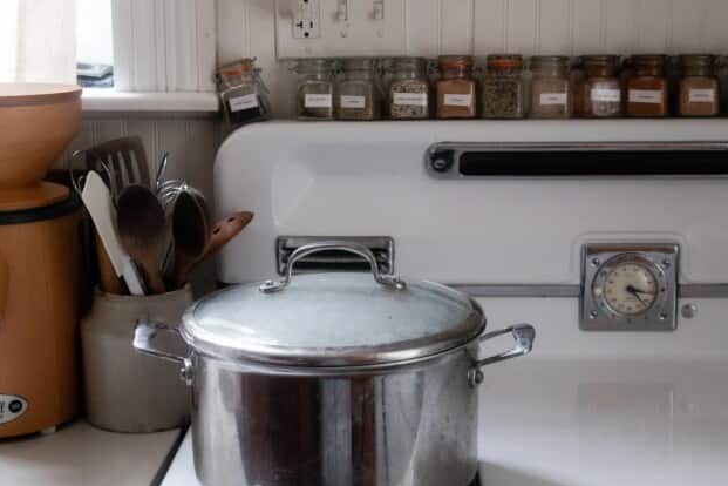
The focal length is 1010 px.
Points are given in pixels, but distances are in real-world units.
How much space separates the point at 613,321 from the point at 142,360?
582 mm

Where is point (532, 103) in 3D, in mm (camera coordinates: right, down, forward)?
(216, -178, 1288)

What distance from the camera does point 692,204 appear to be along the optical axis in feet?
4.12

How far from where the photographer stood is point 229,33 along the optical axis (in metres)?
1.34

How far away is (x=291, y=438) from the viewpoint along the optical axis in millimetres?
880

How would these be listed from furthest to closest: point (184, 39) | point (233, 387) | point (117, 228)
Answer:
point (184, 39) > point (117, 228) > point (233, 387)

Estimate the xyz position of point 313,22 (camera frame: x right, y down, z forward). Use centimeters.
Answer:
(-7, -29, 133)

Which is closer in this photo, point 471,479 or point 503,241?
point 471,479

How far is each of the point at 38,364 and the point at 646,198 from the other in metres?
0.75

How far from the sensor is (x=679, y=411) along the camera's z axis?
3.82 feet

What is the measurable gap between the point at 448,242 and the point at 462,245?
18 mm

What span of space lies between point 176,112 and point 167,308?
0.32 meters

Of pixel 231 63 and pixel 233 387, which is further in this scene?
pixel 231 63

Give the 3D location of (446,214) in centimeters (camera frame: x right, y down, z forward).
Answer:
(10, -4, 127)

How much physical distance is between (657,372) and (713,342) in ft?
0.28

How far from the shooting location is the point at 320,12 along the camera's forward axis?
1.33m

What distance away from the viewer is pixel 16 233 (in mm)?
1107

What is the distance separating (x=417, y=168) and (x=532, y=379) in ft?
0.97

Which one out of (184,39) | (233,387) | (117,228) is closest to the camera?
(233,387)

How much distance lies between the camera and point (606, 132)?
123 cm

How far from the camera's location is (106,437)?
1.14m

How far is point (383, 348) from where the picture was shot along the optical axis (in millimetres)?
865
